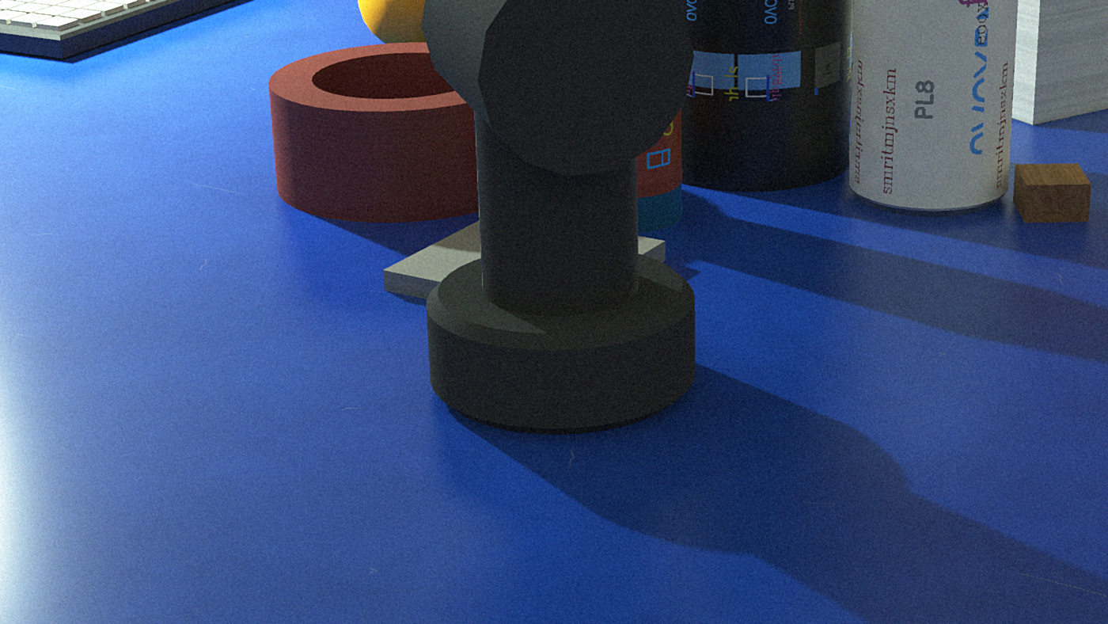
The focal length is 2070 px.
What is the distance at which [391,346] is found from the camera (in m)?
0.74

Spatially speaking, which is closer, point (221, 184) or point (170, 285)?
point (170, 285)

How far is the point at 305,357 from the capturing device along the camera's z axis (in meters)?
0.73

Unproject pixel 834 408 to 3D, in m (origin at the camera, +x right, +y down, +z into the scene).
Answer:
(0.092, 0.031, 0.676)

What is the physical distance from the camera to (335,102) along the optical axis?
0.86m

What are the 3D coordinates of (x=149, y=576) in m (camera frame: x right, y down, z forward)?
(-0.114, 0.075, 0.584)

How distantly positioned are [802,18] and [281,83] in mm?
224

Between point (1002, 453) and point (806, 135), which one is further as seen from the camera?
point (806, 135)

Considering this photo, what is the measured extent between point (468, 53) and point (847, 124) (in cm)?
31.5

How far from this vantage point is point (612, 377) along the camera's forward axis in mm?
655

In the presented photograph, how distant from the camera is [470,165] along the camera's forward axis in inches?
33.95

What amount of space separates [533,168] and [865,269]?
7.70 inches

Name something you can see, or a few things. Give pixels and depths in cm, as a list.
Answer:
- block (1052, 192): 83.3 cm

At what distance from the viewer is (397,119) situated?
845mm

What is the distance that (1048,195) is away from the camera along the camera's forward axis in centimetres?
83.4

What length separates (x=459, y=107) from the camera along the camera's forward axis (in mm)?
851

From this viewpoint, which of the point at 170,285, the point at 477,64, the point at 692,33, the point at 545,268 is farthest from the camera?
the point at 692,33

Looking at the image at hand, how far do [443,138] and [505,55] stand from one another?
0.783 ft
